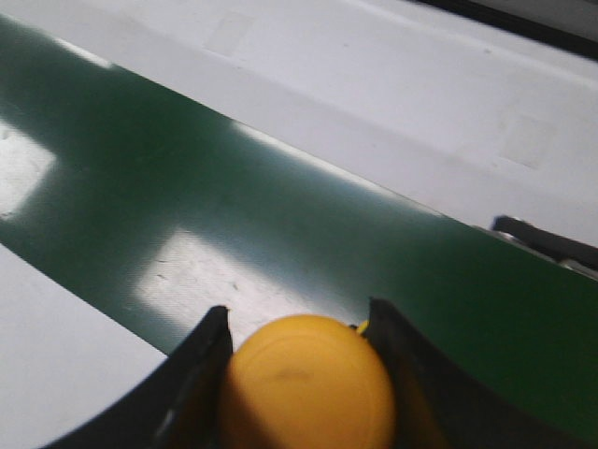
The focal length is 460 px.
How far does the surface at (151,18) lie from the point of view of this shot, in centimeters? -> approximately 44.6 centimeters
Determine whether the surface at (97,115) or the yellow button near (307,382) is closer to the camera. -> the yellow button near (307,382)
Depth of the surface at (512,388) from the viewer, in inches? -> approximately 9.1 inches
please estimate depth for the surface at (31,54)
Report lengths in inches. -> approximately 14.3 inches
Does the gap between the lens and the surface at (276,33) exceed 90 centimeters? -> nope
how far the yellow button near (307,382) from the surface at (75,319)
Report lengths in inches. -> approximately 12.6 inches
